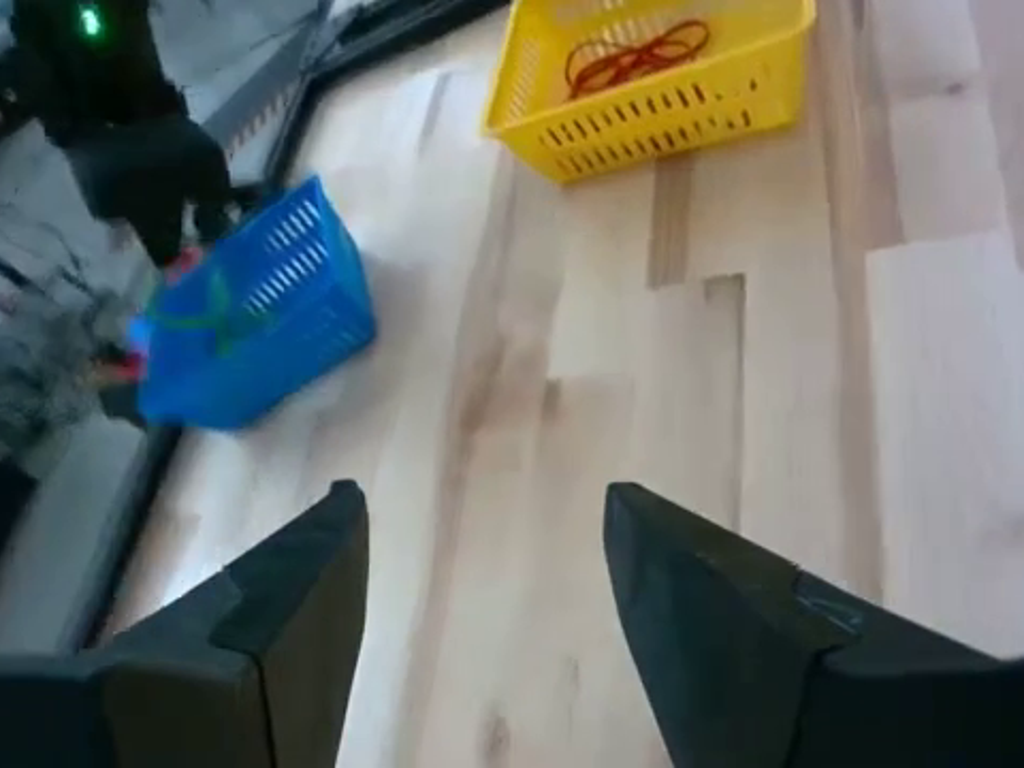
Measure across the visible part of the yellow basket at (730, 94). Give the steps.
Real span ≈ 14.7 cm
Edge pixels: (493, 90), (803, 90)
Span in pixels = 803 − 493 = 310 px
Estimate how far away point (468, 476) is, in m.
0.323
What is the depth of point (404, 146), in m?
0.493
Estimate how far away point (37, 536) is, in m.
2.296
